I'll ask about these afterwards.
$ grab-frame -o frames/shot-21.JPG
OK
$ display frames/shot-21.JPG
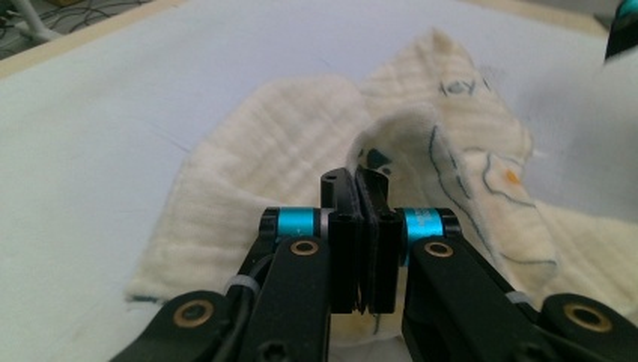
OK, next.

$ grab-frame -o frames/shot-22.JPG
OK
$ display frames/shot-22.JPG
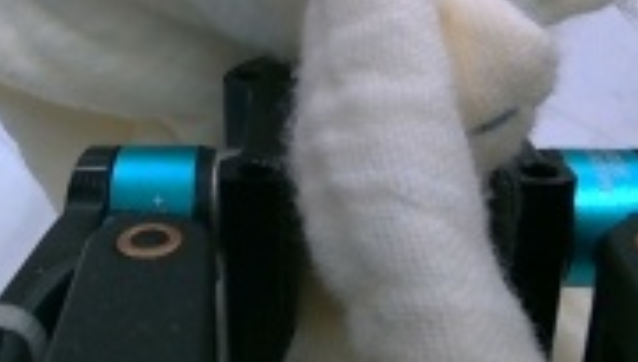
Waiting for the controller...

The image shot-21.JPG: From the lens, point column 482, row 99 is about seventeen centimetres away.
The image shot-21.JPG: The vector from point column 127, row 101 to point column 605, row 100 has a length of thirty-five centimetres.
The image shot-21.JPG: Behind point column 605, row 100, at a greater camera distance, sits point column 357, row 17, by eight centimetres.
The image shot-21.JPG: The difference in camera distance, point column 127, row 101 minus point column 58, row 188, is five centimetres.
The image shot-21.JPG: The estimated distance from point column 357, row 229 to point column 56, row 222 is seventeen centimetres.
